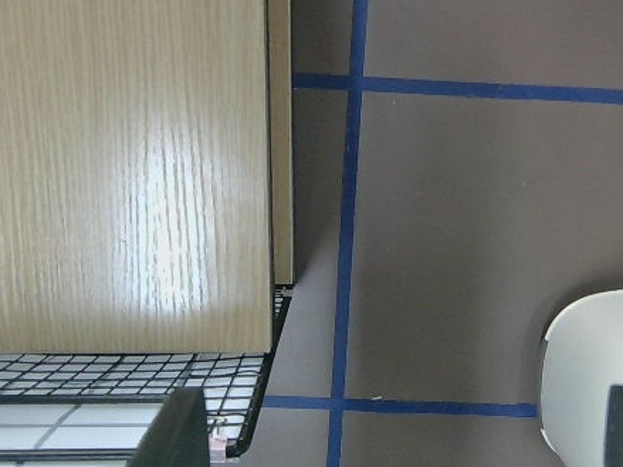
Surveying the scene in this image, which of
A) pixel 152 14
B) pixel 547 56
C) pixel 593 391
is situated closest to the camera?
pixel 152 14

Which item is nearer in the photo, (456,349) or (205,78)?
(205,78)

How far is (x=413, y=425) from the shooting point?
490 millimetres

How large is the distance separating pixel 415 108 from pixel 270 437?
0.872ft

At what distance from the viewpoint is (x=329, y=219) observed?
0.473 m

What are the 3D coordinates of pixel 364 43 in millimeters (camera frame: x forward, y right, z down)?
(459, 37, -133)

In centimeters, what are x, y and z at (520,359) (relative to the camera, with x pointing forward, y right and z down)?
(48.1, 15.6, 9.4)

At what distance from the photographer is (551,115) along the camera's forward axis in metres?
0.461

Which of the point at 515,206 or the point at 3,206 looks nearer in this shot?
the point at 3,206

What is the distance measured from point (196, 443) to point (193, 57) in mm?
274

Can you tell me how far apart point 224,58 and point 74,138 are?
9.4 cm

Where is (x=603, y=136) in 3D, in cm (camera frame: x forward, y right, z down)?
(46.1, 21.0, -6.9)

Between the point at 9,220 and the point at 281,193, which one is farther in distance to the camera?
the point at 281,193

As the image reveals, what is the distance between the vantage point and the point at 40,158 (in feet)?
1.232

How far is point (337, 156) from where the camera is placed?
0.468 metres

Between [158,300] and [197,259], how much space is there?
0.033 metres

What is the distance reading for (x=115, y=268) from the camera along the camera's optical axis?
38.2 cm

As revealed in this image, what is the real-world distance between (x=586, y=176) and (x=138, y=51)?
0.315m

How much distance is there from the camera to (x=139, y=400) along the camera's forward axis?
1.174 feet

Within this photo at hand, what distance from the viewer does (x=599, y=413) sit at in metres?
0.380

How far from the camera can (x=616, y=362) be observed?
38.4 cm

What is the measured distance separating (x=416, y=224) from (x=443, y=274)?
4.2 centimetres

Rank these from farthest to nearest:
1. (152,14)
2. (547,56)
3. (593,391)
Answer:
1. (547,56)
2. (593,391)
3. (152,14)
